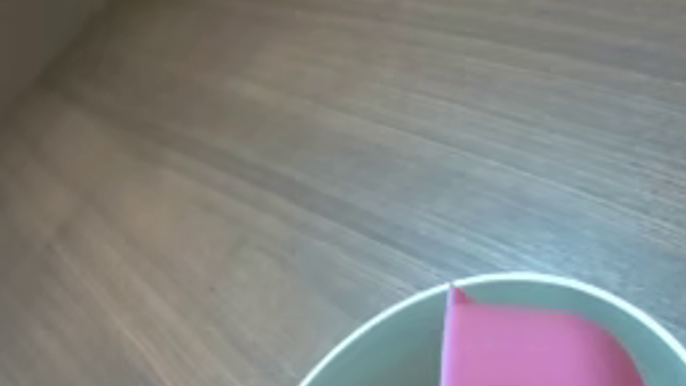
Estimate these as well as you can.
1. Camera distance of pixel (x=418, y=107)? No need to be exact. Tell me briefly.
Roughly 512 millimetres.
2. Which is the more distant of pixel (x=466, y=137) and pixel (x=527, y=296)? Tell me briefly.
That would be pixel (x=466, y=137).
3. Along the viewing direction, how far away is pixel (x=35, y=246)? No need to be exact. Tell me briefly.
696 millimetres, roughly.
4. what is distance of pixel (x=668, y=126) to the camera
No need to be exact. Tell me briefly.
Roughly 392 millimetres.
5. what is distance of pixel (x=458, y=57) to the camera
No need to be exact. Tell me briefly.
515 millimetres from the camera.
